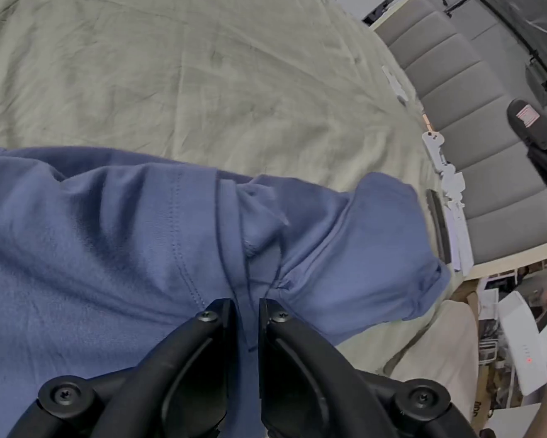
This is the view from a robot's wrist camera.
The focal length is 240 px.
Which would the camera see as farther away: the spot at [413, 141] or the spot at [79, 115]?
the spot at [413, 141]
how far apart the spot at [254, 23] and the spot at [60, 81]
approx. 26.5 cm
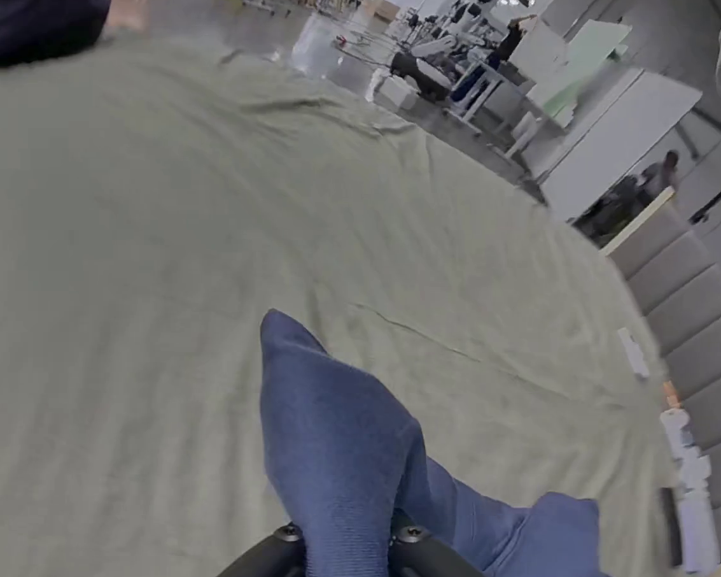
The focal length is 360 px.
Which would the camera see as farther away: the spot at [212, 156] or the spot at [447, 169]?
the spot at [447, 169]
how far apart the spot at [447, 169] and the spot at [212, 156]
approx. 55.5 cm
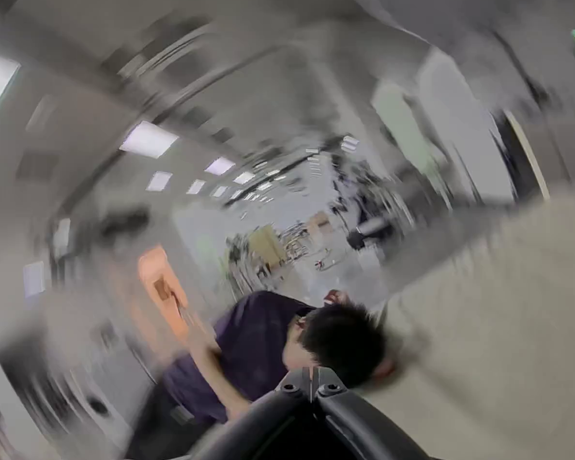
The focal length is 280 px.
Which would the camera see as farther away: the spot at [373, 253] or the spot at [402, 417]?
the spot at [373, 253]
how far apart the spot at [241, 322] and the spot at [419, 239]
approx. 234.4 cm
